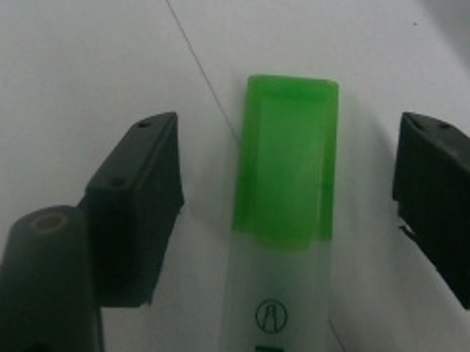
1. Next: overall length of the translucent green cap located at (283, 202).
40 mm.
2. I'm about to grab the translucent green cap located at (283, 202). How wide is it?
22 mm.
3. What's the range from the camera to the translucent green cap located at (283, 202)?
98 mm.
